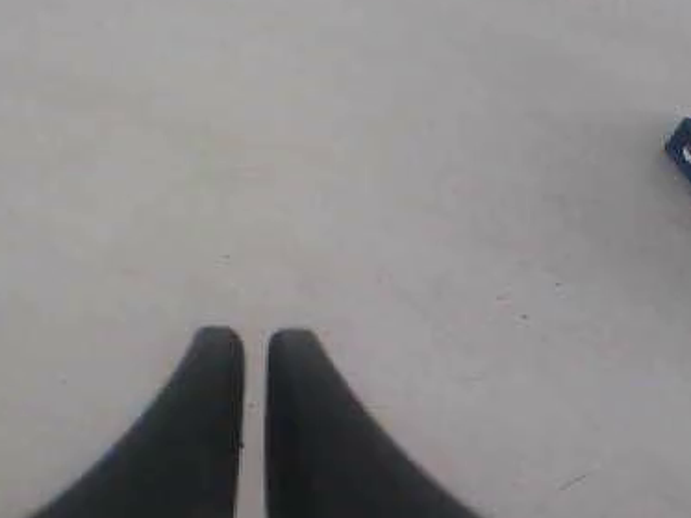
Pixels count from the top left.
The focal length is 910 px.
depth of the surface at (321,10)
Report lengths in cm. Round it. 52 cm, roughly.
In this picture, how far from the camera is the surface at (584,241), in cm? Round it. I'd estimate 43 cm.
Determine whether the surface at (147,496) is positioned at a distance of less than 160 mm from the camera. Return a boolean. true
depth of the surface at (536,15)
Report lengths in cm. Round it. Maybe 59 cm.
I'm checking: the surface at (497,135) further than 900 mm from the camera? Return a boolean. false
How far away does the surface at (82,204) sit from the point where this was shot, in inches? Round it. That's 14 in.
